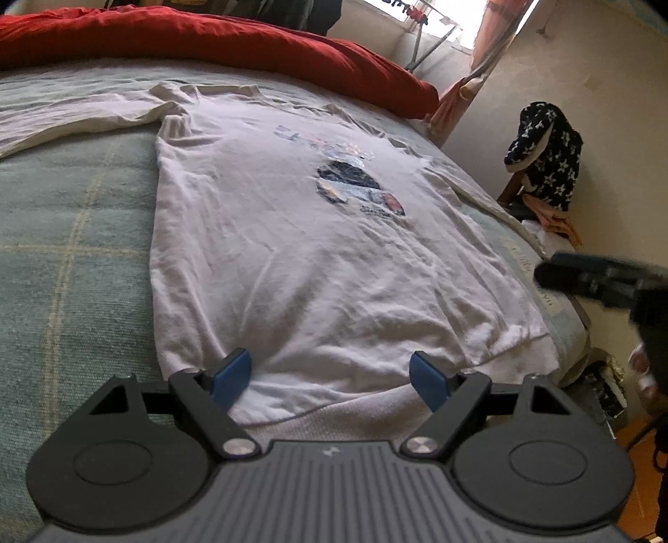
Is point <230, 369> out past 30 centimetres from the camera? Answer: no
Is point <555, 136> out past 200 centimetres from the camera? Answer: no
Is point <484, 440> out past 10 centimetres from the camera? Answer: no
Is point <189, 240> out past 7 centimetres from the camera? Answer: yes
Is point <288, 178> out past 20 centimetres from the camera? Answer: yes
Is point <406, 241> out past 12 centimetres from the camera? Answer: yes
